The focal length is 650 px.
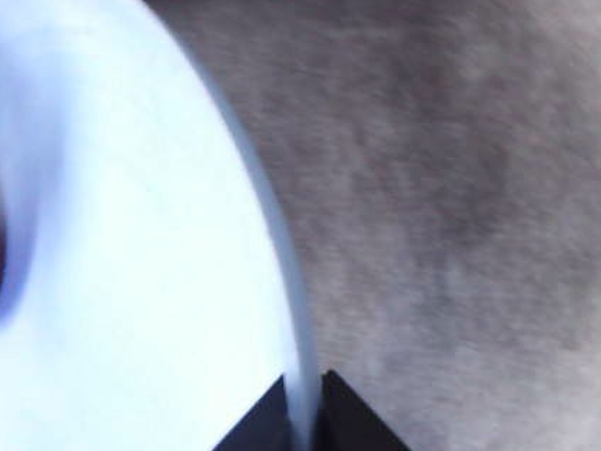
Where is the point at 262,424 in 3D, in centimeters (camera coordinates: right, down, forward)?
(-0.6, 3.0, 9.8)

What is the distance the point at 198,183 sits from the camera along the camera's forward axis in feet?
0.45

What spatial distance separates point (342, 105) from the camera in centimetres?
19.0

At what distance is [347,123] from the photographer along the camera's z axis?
0.19m

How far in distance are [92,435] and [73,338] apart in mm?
26

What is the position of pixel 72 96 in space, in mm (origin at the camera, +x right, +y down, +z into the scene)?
(-56, -31, 160)

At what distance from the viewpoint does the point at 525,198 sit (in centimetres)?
15.8

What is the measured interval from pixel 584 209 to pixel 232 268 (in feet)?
0.27

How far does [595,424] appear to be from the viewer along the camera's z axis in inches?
5.89

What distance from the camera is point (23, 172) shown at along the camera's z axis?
181 mm

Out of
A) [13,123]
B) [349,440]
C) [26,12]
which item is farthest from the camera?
[13,123]

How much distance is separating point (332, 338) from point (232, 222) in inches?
3.03

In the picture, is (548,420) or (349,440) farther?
(548,420)

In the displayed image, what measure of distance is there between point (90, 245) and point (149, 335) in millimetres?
30

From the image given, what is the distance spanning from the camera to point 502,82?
16.1 cm

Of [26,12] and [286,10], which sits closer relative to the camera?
[26,12]

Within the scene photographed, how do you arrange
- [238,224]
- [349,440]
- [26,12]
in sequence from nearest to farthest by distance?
[349,440]
[238,224]
[26,12]

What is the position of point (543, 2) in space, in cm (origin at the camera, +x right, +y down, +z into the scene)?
(5.7, -5.3, 15.4)

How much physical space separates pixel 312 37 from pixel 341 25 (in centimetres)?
1.1

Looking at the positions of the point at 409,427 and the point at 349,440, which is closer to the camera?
the point at 349,440

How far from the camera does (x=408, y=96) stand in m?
0.18

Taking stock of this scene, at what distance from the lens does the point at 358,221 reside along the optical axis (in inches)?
7.40

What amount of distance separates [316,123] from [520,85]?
0.06 meters
